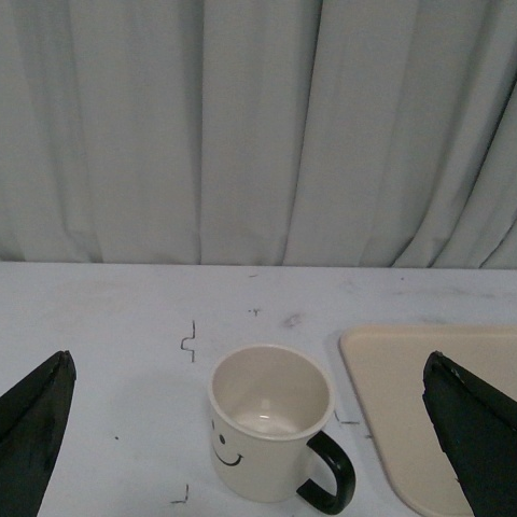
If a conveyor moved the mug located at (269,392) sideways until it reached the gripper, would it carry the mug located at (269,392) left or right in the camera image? left
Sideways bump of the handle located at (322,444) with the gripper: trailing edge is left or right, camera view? left
